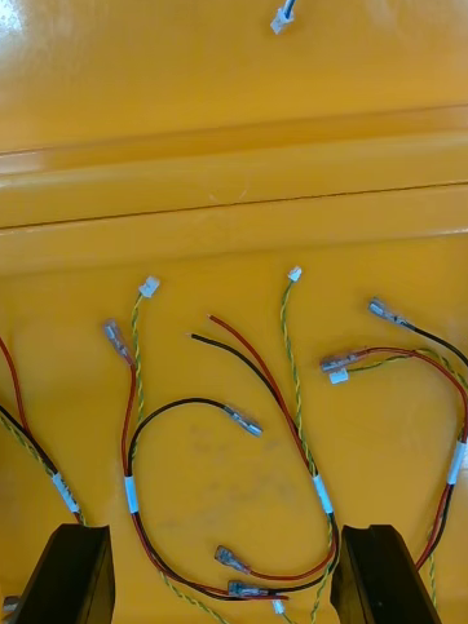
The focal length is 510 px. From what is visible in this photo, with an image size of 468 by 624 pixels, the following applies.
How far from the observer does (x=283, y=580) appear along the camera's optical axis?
0.943ft

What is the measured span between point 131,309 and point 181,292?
24mm

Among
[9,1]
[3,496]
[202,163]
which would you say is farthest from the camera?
[3,496]

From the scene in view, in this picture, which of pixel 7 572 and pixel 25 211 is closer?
pixel 25 211

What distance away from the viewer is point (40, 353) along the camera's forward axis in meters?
0.24

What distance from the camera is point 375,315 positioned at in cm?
22.8

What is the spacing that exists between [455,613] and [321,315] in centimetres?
20.2

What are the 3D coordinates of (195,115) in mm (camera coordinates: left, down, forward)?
(15, -77, 197)

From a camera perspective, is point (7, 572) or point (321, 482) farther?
point (7, 572)

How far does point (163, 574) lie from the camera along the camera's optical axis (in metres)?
0.28

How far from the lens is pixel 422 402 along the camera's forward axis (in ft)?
0.80

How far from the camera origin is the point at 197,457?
0.845ft

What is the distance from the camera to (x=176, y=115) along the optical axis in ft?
0.65

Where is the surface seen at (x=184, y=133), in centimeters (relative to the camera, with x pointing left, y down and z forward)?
(2.0, -7.1, 20.0)

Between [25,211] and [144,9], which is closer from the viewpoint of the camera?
[25,211]

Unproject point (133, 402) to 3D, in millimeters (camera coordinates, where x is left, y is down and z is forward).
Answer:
(48, 43, 246)

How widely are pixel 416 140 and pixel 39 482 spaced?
240 millimetres

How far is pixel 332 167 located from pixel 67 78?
11.6 cm

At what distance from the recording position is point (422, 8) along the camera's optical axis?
0.18m

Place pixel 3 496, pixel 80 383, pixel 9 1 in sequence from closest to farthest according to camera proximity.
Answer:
pixel 9 1
pixel 80 383
pixel 3 496

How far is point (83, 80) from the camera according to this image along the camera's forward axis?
0.633 feet

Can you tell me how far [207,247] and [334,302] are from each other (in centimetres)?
9.1

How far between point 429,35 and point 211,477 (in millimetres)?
219
